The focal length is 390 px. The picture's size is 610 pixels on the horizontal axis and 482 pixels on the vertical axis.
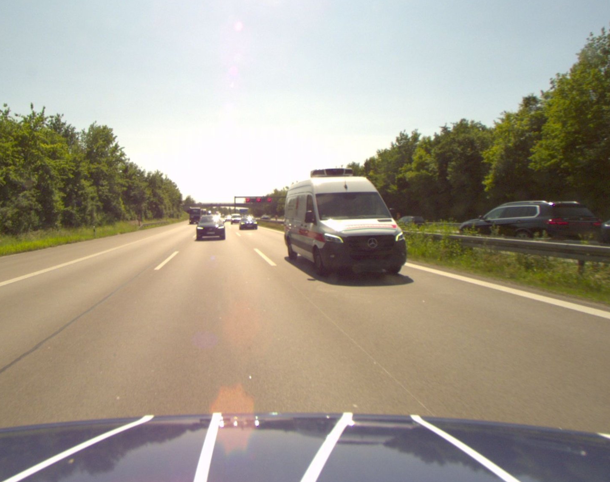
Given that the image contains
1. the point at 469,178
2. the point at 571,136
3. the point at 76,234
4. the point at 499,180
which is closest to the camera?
the point at 76,234

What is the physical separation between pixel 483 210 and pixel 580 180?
12.6 m

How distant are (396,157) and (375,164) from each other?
7825mm

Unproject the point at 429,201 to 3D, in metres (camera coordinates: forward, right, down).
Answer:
(58.78, 16.10, -5.64)

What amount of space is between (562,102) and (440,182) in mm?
22123

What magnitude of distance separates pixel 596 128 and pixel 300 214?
1146 inches

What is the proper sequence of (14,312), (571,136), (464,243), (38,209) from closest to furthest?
(14,312), (464,243), (38,209), (571,136)

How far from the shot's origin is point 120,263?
13.2 m

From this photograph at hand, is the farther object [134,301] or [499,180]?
[499,180]

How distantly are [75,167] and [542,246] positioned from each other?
37.7 meters

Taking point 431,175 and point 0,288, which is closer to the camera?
point 0,288

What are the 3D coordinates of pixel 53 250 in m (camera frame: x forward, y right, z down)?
(18.99, -14.01, 0.62)

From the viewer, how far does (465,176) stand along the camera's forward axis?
4968 cm

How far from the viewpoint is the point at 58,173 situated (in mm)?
30282

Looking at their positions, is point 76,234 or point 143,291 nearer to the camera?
point 143,291

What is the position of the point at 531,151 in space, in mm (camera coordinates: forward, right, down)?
(42076, 20403, -8572)

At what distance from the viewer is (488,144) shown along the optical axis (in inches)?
2001

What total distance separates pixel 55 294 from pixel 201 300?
11.8ft

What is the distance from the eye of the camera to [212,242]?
22.5 m

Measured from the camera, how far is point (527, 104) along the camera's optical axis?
4642 centimetres

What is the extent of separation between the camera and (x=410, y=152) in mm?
66625

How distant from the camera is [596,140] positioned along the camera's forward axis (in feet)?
110

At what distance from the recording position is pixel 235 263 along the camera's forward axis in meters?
13.2
